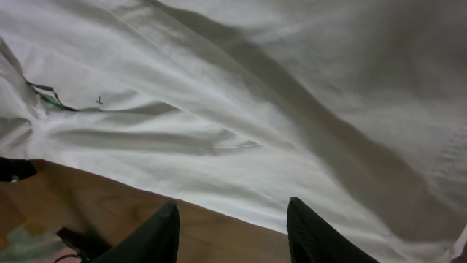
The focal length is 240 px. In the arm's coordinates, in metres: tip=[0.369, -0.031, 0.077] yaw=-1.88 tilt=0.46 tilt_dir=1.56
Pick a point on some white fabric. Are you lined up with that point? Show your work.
White fabric: pixel (276, 99)
Spot straight below the gripper: (288, 118)
Offset right in the picture ≈ -0.010 m
Offset up in the picture ≈ 0.012 m
Picture right, in the arm's axes = (cos(yaw), sin(yaw)) = (cos(-1.88), sin(-1.88)) = (-0.304, -0.953)
Picture up, in the arm's axes = (-sin(yaw), cos(yaw)) = (0.953, -0.304)
Move = offset right × picture right + offset up × picture up = -0.010 × (-0.304, -0.953) + 0.012 × (0.953, -0.304) = (0.014, 0.006) m
Target = tip + move = (0.369, -0.031) + (0.014, 0.006) = (0.383, -0.025) m
Length of the move = √(0.014² + 0.006²) = 0.015 m
Lined up (within 0.02 m)? 0.015 < 0.02, so yes
